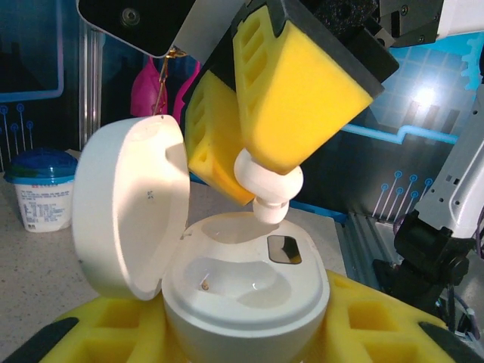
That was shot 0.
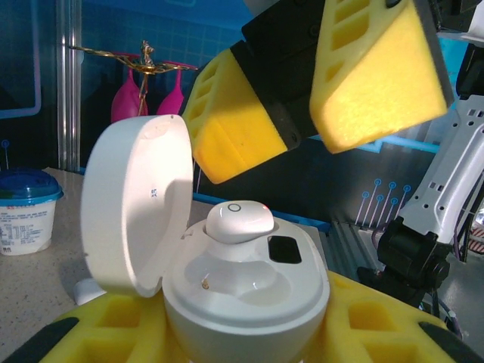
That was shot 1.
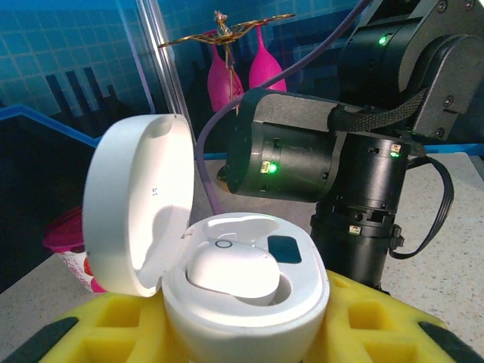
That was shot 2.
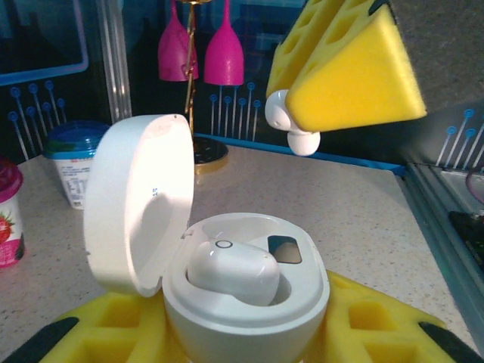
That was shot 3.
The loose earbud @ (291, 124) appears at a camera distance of 107 mm.
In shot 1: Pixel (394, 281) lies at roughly 442 mm from the camera.
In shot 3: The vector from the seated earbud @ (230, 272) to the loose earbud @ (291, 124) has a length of 63 mm.
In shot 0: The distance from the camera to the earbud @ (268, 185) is 80 mm.
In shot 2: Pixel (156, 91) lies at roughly 794 mm from the camera.
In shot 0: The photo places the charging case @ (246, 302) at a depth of 62 mm.
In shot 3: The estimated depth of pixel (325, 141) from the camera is 703 mm.
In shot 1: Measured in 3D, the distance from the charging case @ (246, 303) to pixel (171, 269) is 21 mm.
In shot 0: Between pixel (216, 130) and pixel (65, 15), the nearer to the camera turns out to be pixel (216, 130).
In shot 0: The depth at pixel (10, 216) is 471 mm.
